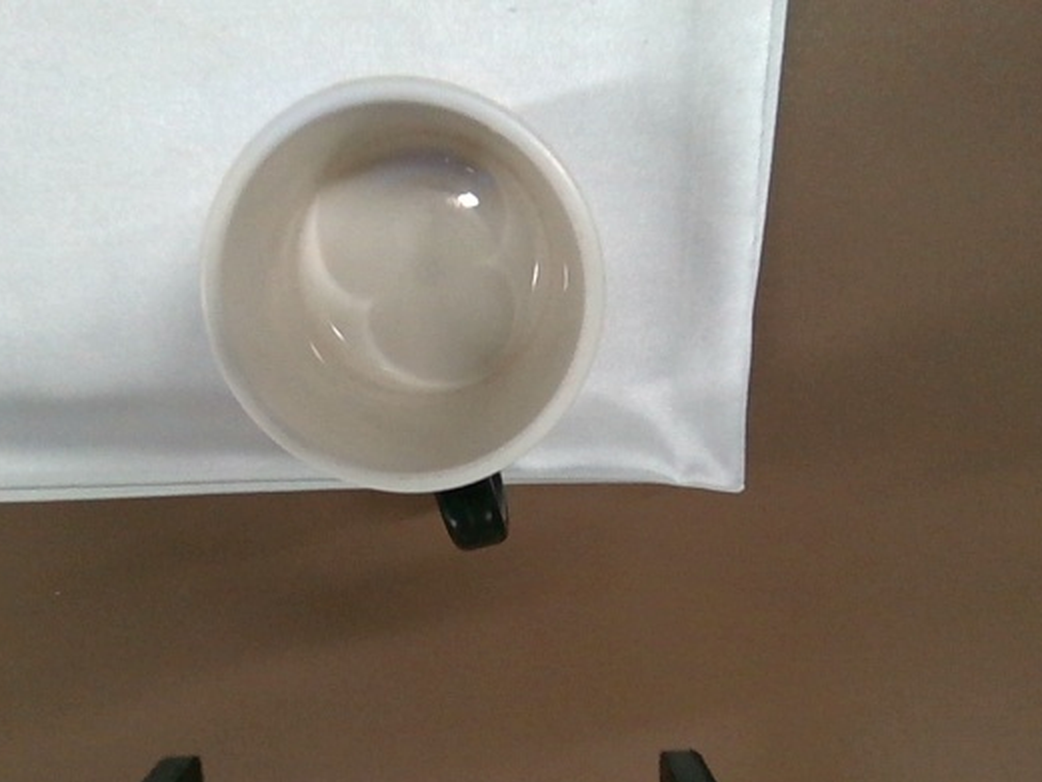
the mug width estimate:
10.3 centimeters
